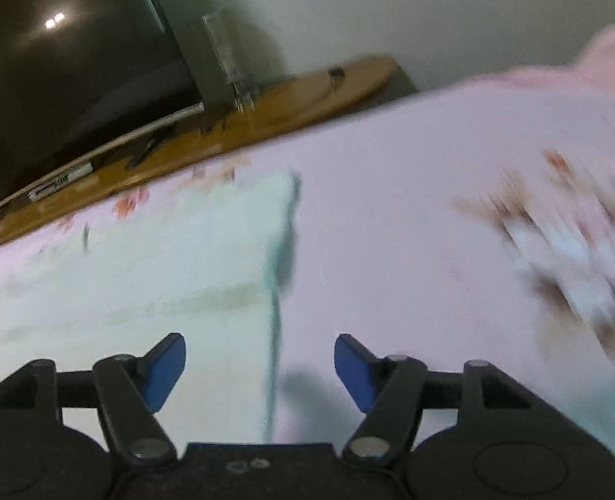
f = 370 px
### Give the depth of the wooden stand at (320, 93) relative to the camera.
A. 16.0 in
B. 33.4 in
B

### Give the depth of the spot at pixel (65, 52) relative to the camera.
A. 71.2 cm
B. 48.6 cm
A

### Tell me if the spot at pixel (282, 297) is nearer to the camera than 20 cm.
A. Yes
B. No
B

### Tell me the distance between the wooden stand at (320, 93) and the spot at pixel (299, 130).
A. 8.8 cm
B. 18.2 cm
B

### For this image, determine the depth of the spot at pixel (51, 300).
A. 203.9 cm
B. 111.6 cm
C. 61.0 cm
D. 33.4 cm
D

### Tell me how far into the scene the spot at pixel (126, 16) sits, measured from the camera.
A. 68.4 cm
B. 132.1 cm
A

